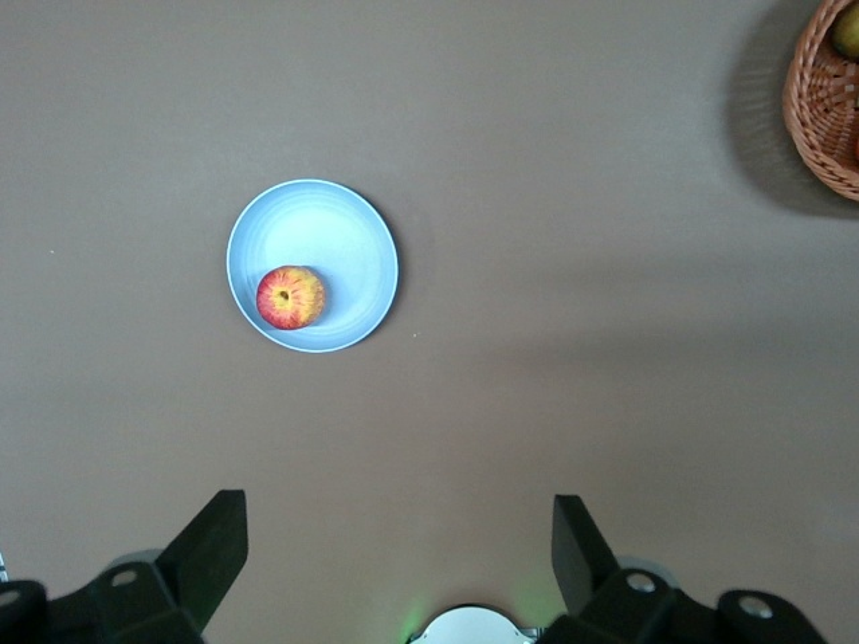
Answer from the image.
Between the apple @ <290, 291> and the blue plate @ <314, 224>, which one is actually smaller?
apple
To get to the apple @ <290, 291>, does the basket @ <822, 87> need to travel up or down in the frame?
down
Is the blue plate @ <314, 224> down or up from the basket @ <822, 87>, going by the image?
down
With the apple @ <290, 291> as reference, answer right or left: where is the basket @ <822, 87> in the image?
right
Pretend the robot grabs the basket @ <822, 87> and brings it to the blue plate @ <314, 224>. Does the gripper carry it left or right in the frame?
left
